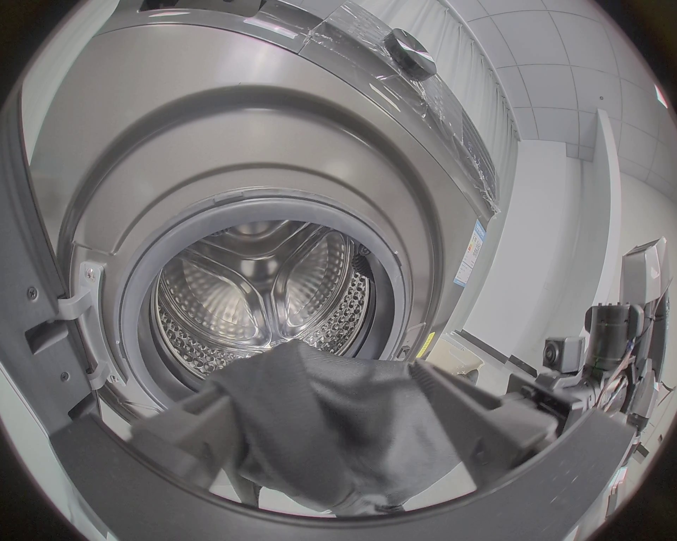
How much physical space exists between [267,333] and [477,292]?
2315 mm

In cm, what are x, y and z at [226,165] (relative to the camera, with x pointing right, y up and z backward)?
(-7.6, 7.1, -10.0)

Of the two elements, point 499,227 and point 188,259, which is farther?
point 499,227

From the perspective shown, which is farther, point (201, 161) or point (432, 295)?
point (432, 295)

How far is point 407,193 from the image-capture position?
6.82 inches

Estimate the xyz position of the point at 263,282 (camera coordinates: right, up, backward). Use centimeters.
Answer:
(-18.4, -3.1, -42.7)

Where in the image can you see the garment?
[331, 415]

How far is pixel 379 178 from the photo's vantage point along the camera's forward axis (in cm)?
15.5

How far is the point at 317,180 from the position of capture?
0.437 ft

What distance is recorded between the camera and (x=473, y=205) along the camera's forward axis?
227mm

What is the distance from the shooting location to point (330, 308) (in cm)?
53.2

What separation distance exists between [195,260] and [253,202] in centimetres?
35.4

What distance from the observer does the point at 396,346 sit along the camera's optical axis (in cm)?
25.4

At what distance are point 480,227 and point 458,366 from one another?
73.4 centimetres

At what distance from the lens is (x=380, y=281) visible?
22.8 cm

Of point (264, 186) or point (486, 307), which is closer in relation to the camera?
point (264, 186)

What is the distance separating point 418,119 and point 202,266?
46.5 centimetres

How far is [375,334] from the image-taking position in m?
0.272
